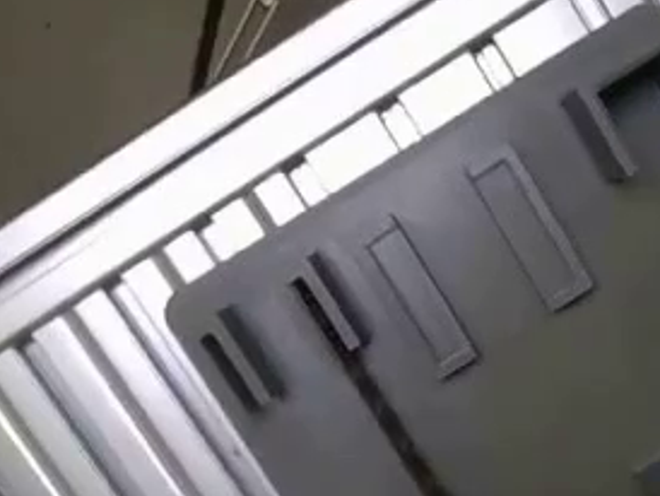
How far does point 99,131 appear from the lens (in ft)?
3.84

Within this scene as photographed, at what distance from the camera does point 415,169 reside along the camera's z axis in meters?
0.34

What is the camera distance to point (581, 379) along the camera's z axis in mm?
333

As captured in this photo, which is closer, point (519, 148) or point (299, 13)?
point (519, 148)

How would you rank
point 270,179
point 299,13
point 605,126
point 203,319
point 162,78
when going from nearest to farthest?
point 605,126 → point 203,319 → point 270,179 → point 299,13 → point 162,78

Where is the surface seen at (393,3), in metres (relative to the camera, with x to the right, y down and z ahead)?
(0.023, -0.085, 0.345)

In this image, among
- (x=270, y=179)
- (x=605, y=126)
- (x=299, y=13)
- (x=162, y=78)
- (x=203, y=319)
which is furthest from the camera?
(x=162, y=78)

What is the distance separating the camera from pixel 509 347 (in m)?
0.34

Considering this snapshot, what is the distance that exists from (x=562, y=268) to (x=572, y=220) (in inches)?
0.72

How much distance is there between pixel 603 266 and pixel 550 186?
34mm

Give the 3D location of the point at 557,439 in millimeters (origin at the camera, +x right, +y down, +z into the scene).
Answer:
(83, 69, 334)

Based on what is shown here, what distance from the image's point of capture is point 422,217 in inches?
13.26

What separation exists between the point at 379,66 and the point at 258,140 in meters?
0.05

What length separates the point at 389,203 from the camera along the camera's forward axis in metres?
0.34

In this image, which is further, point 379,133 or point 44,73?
point 44,73

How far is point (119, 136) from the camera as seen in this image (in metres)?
1.17

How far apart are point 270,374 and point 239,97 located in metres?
0.10

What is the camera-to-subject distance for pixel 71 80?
117.1 centimetres

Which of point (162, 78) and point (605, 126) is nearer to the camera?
point (605, 126)

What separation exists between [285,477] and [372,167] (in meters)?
0.12

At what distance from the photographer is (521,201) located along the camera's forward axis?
0.33 m

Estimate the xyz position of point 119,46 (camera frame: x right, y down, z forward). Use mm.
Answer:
(-236, -226, 1160)

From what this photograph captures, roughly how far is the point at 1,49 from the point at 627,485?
3.346 feet
